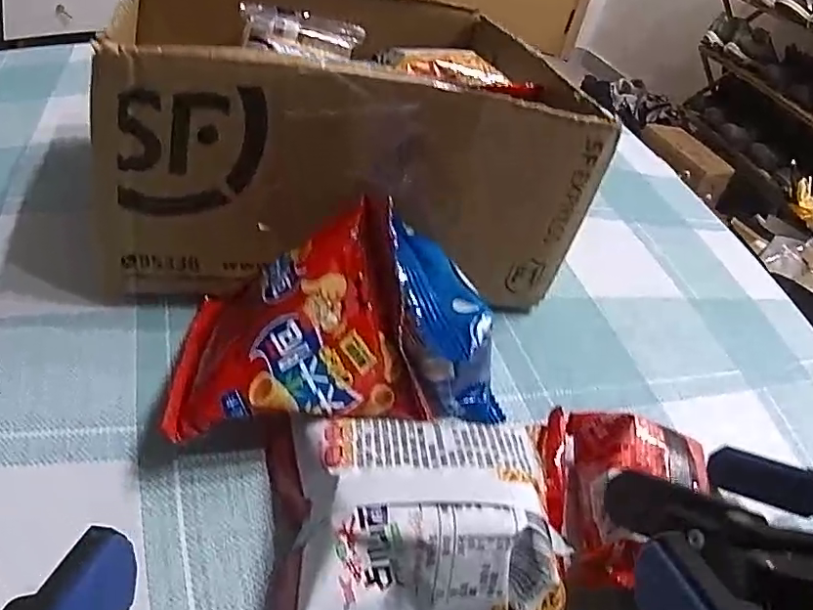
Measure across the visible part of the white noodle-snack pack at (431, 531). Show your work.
Physical size ~ 8.9 cm
Edges: (295, 537), (551, 526)
Size in pixels = sqrt((551 - 295)**2 + (537 - 526)**2) = 256 px
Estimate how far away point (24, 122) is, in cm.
39.5
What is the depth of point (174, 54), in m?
0.202
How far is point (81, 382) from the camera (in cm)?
25.2
